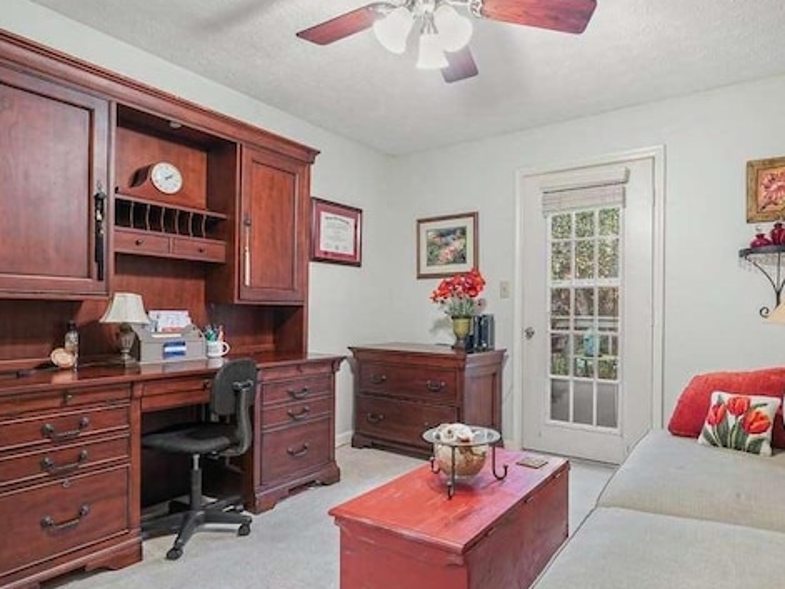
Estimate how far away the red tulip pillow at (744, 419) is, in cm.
216.8
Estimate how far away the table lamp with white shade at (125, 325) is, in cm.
238.7
